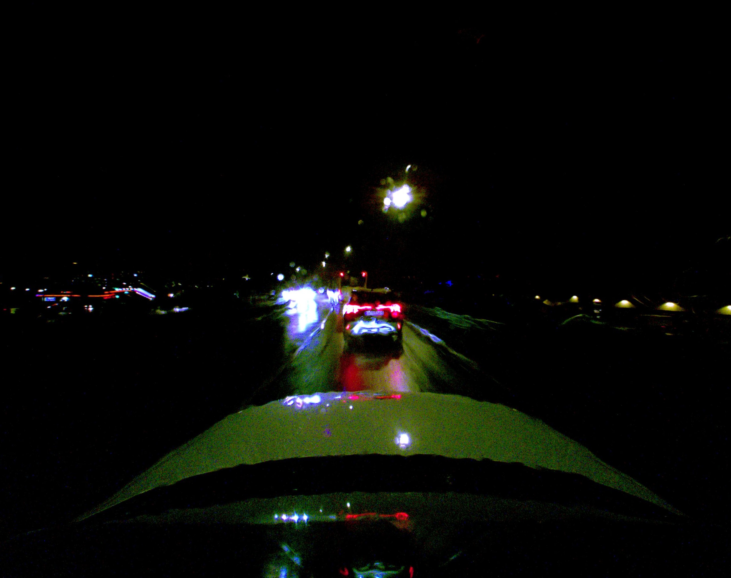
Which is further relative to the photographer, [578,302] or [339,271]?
[339,271]

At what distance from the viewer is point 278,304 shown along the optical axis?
78.5ft

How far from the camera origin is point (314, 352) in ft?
21.9

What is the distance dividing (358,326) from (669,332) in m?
6.20

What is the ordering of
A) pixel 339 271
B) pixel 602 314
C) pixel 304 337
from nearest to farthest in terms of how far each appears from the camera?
pixel 602 314
pixel 304 337
pixel 339 271

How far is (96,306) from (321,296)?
2026 inches

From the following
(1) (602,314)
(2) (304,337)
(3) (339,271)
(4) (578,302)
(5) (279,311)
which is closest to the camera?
(1) (602,314)

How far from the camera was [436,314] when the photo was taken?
9.83 m

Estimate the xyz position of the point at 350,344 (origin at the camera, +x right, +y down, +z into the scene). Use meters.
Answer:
(-0.52, 1.43, 6.99)

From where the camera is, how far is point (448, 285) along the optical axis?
190 ft

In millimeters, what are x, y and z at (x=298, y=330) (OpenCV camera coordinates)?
(-2703, 1596, 10301)

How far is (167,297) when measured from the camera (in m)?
12.7

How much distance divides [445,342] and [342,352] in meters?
2.73

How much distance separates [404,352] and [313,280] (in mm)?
71239

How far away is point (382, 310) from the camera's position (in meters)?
7.22

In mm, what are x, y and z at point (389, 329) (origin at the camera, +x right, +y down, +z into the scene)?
(478, 1086, 7112)

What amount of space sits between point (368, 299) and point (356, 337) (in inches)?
40.6

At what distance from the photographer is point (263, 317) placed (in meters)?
15.1

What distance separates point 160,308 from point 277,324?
5.42 metres

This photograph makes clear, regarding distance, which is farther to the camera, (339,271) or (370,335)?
(339,271)

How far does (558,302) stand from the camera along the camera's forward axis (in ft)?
25.9

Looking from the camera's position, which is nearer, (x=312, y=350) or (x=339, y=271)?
(x=312, y=350)

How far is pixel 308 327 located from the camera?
11108 mm
